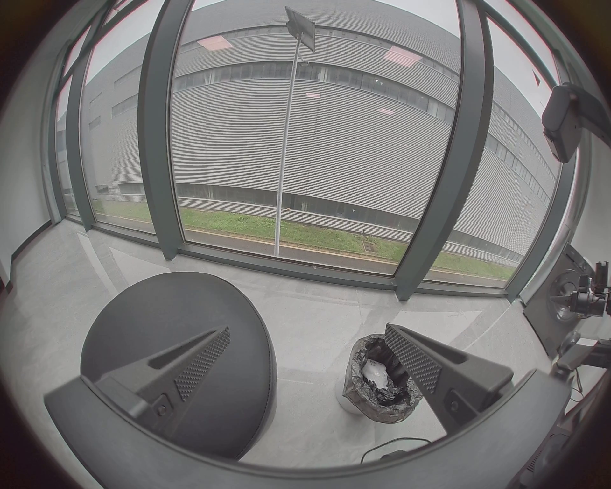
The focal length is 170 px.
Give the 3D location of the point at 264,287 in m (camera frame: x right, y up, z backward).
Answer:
(-0.201, -0.207, -0.792)

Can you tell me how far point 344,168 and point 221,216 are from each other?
646 mm

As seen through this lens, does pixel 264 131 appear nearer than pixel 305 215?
Yes

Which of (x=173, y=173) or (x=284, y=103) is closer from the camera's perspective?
(x=284, y=103)

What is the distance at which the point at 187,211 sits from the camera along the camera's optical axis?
2.547ft

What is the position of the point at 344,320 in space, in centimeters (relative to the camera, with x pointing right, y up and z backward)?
(17.8, -34.1, -69.9)

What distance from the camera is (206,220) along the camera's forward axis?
31.68 inches

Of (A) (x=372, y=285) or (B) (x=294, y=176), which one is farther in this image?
(A) (x=372, y=285)

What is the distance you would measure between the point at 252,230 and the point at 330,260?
0.45 meters

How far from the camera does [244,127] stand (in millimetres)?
563

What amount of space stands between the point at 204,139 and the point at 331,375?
3.582 ft

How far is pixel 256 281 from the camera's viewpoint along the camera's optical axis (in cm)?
81.2

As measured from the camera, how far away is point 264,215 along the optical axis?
0.78m

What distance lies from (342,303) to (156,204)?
1041mm

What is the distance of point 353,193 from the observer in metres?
0.71

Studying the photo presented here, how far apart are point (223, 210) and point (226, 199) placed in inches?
2.64

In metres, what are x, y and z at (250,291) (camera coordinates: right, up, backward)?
(-0.261, -0.221, -0.754)

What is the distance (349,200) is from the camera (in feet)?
2.38

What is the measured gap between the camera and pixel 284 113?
1.755 ft

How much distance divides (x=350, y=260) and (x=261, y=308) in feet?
1.74

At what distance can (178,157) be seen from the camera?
617mm
